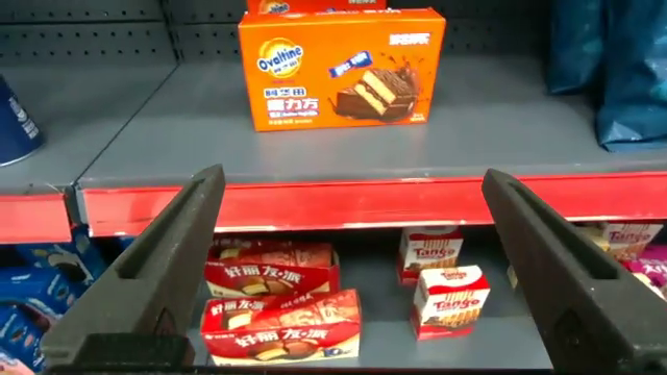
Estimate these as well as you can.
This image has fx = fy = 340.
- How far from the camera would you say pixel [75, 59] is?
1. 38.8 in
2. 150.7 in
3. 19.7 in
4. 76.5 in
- 3
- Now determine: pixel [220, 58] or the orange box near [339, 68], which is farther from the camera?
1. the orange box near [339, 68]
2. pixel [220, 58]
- 2
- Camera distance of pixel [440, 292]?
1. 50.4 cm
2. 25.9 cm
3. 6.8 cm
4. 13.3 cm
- 1
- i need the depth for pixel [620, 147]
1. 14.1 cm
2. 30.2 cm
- 2
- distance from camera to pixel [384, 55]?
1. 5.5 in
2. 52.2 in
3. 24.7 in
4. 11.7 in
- 4
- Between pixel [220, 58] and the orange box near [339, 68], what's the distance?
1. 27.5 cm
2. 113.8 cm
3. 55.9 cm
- 1
